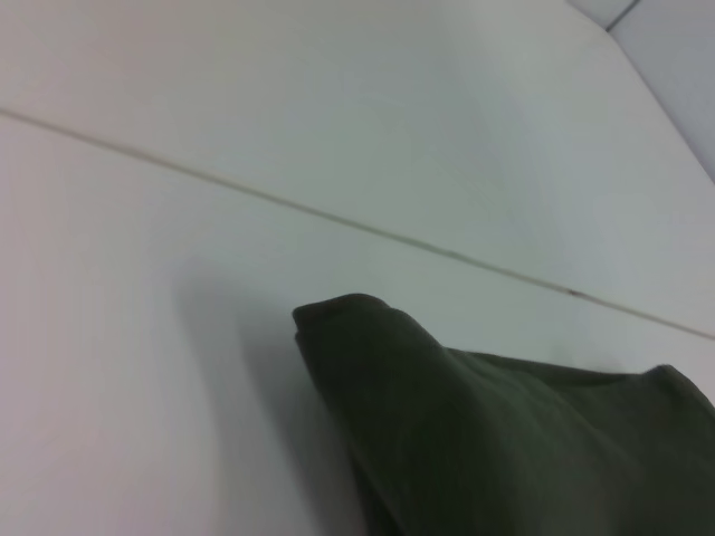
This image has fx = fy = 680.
how far is it the spot at pixel (415, 207) to the spot at pixel (145, 238)
In cm, please. approximately 17.2cm
The spot at pixel (531, 333) is how far from the camera? In cm, please. approximately 37.1cm
In this image, which is closer: the spot at pixel (41, 137) or the spot at pixel (415, 207)? the spot at pixel (41, 137)
Give me the depth of the spot at pixel (145, 238). In cm, please. approximately 24.4cm
is the spot at pixel (440, 127) more distant from the lens than the spot at pixel (234, 458) yes
Depth estimate for the spot at pixel (298, 414), please. In cm, please. approximately 23.5cm
Next, the distance between the spot at pixel (531, 333) and the spot at pixel (298, 414). In cm, please. approximately 17.9cm
